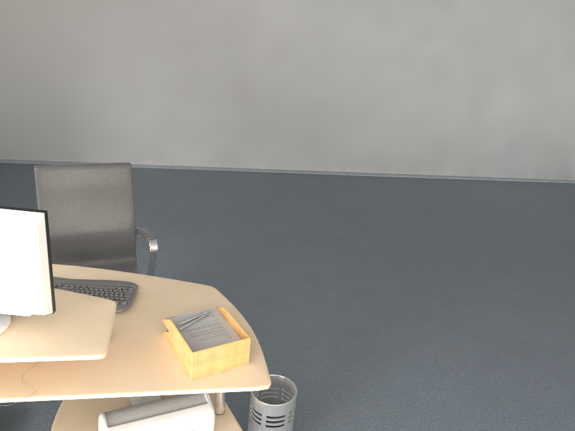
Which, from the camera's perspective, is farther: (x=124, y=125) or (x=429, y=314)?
(x=124, y=125)

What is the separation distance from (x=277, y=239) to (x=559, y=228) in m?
2.98

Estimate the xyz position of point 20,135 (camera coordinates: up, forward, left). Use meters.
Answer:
(0.83, 5.95, 2.76)

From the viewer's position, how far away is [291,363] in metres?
3.30

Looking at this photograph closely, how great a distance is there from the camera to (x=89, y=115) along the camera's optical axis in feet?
19.6

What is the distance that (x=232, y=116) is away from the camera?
623 centimetres

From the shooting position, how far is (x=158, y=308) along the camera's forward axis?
240 centimetres

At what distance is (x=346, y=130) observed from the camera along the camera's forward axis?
21.3 feet

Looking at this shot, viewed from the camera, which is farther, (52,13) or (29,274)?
(52,13)

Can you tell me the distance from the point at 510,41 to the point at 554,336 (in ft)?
12.7

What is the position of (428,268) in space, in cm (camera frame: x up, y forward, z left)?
(-43, 461, -116)

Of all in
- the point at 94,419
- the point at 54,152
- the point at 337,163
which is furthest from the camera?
the point at 337,163

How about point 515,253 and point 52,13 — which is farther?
point 52,13

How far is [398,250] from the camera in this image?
4866 mm

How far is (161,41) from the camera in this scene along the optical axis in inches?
229

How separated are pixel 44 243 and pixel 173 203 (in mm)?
3589

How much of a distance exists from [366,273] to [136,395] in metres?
2.75

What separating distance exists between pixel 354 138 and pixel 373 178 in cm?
53

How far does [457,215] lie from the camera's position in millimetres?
5794

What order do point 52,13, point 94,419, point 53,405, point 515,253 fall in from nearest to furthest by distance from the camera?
point 94,419 < point 53,405 < point 515,253 < point 52,13

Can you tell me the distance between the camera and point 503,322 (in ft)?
12.9

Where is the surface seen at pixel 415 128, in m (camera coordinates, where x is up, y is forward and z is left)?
(1.02, 6.63, -1.51)

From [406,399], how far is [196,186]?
11.4 ft
